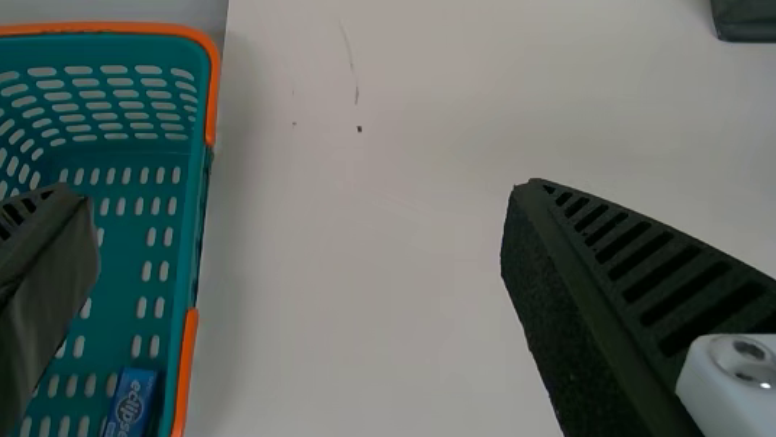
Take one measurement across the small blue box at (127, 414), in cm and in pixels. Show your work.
Real size ≈ 3.8 cm
Opposite edges: (108, 410), (148, 420)
Apparent size = √((148 - 108)² + (420 - 410)²) = 41 px
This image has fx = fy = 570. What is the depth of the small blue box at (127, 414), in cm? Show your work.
Depth = focal length × real size / apparent size = 570 × 3.8 / 41 = 52.8 cm
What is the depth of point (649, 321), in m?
0.078
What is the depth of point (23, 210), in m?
0.100
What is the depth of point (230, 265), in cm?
44.6
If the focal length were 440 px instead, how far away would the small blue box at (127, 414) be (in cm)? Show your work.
Depth = focal length × real size / apparent size = 440 × 3.8 / 41 = 40.8 cm
